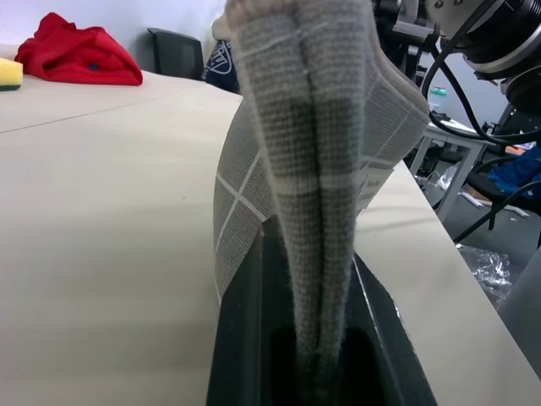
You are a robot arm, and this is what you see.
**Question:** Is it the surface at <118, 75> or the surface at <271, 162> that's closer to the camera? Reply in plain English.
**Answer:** Pretty sure it's the surface at <271, 162>.

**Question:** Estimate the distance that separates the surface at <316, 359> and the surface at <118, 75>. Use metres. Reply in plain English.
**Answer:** approx 0.635 metres

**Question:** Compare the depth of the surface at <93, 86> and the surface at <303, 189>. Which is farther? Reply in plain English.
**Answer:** It would be the surface at <93, 86>.

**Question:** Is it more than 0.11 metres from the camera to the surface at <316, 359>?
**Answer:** no

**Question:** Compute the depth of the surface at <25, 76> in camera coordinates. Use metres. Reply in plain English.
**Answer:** 0.498 metres from the camera.

